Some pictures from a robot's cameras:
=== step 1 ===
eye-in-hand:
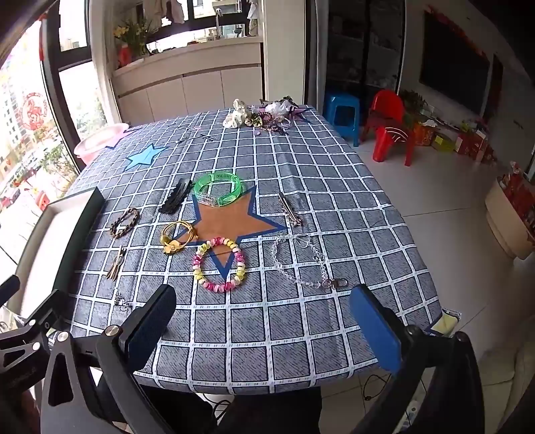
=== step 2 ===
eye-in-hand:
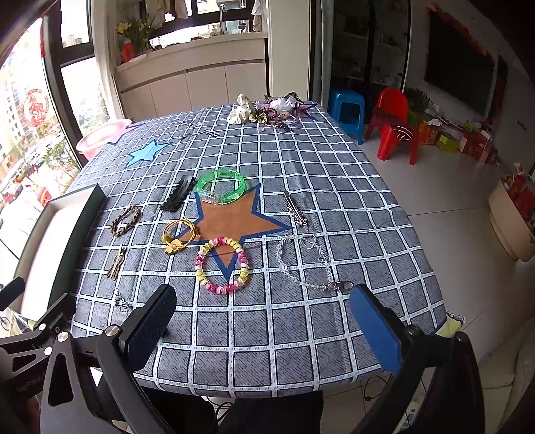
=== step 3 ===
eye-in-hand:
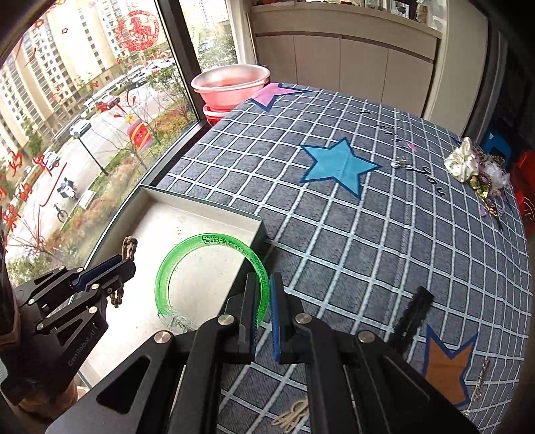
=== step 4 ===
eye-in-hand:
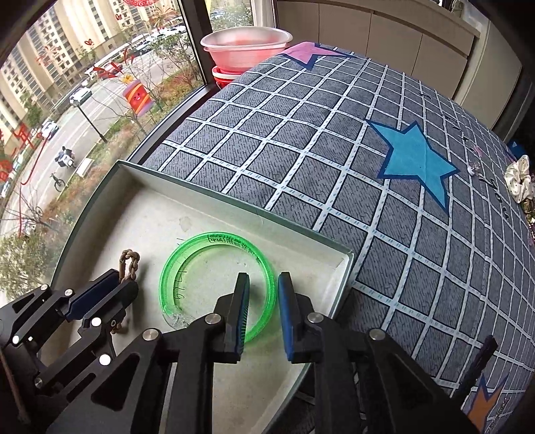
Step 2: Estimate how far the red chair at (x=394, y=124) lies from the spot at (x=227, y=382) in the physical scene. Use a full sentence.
The spot at (x=227, y=382) and the red chair at (x=394, y=124) are 67.3 inches apart.
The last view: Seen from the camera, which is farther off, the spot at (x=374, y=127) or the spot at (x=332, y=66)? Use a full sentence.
Of the spot at (x=374, y=127) and the spot at (x=332, y=66), the more remote from the camera is the spot at (x=332, y=66).
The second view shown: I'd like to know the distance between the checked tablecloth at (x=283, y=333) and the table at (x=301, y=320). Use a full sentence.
From the checked tablecloth at (x=283, y=333) to the table at (x=301, y=320) it is 0.9 inches.
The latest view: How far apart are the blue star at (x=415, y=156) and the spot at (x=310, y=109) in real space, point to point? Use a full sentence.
Measured point to point, the blue star at (x=415, y=156) and the spot at (x=310, y=109) are 5.0 inches apart.
